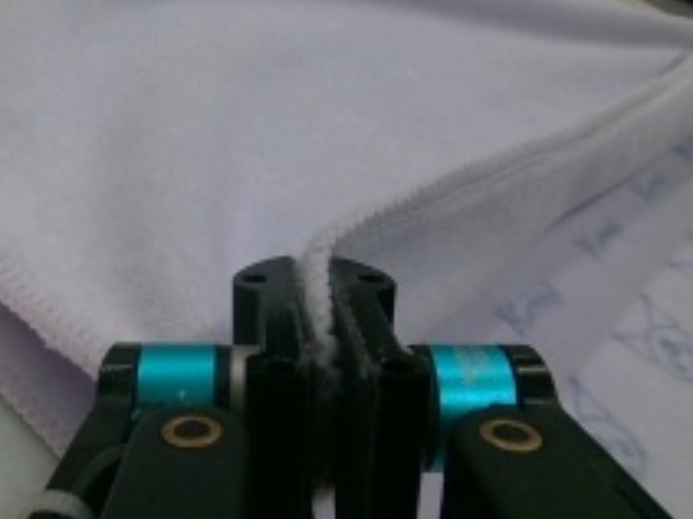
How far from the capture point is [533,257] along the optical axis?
0.739 feet

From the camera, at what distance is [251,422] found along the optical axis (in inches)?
3.14

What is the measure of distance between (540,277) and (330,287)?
0.129 m

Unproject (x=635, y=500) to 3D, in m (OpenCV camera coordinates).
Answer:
(0.026, 0.022, 0.070)

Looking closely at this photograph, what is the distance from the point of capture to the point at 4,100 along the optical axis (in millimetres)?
170

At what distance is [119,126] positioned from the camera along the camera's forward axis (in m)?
0.180

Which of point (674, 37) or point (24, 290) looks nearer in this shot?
point (24, 290)

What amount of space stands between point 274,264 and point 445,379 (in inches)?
1.64

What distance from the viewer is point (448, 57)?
0.286 metres

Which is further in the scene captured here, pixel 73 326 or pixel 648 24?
pixel 648 24

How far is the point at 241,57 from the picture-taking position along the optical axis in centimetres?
22.7

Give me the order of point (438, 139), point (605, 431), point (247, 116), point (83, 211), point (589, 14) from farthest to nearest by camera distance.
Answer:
1. point (589, 14)
2. point (438, 139)
3. point (247, 116)
4. point (605, 431)
5. point (83, 211)

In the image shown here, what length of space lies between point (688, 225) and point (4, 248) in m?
0.238

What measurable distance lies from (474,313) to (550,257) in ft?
0.152

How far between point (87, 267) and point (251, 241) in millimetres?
43

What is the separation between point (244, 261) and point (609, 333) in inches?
4.29

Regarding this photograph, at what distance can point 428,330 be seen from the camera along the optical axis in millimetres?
180

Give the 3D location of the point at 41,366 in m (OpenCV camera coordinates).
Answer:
(-0.054, 0.019, 0.118)

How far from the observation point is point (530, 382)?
3.34 inches

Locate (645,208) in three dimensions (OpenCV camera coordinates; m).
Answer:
(0.105, -0.018, 0.275)

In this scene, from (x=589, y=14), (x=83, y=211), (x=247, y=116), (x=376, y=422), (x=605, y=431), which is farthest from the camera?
(x=589, y=14)

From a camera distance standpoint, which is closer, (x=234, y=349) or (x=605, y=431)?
(x=234, y=349)

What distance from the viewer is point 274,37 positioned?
0.246 meters
